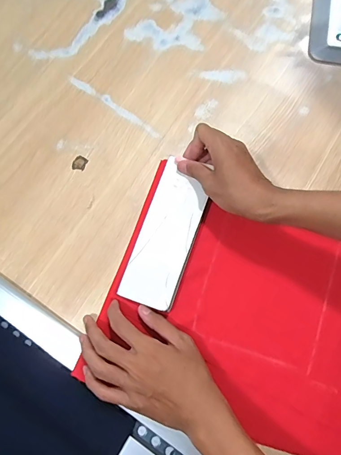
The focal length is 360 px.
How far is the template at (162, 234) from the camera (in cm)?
48.7
